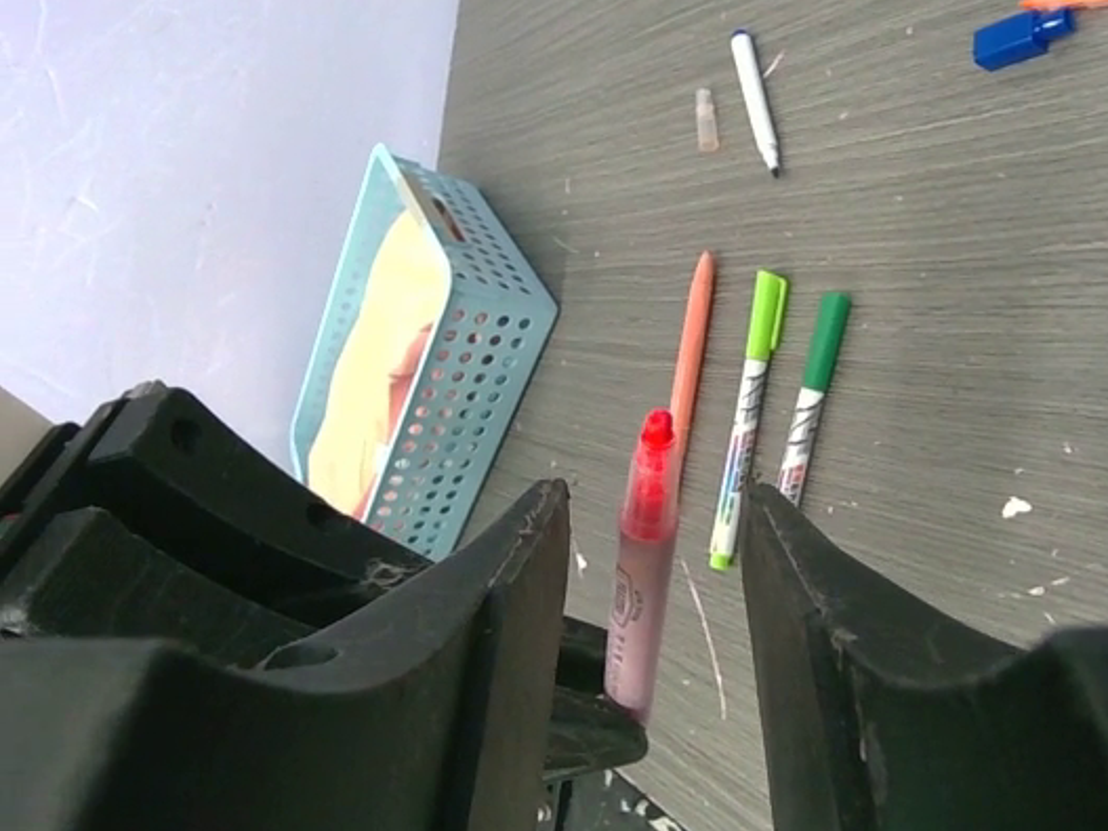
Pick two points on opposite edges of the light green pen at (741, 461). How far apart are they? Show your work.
Actual size ≈ 13.8 cm
Endpoints: (723, 568), (774, 273)
Apparent size = √((774 - 723)² + (568 - 273)²) = 299 px
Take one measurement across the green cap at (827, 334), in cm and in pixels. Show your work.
Actual size ≈ 4.2 cm
Endpoints: (814, 390), (838, 292)
Apparent size = √((838 - 814)² + (390 - 292)²) = 101 px
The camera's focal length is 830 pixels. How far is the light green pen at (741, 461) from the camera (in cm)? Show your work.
Distance = focal length × actual size / apparent size = 830 × 13.8 / 299 = 38.3 cm
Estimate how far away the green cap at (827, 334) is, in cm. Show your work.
Distance = focal length × actual size / apparent size = 830 × 4.2 / 101 = 34.5 cm
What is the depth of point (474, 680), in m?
0.08
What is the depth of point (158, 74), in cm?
65.9
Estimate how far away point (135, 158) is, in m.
0.66
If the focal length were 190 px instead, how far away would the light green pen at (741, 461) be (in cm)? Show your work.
Distance = focal length × actual size / apparent size = 190 × 13.8 / 299 = 8.8 cm
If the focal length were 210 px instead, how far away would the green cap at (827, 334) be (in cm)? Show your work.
Distance = focal length × actual size / apparent size = 210 × 4.2 / 101 = 8.7 cm
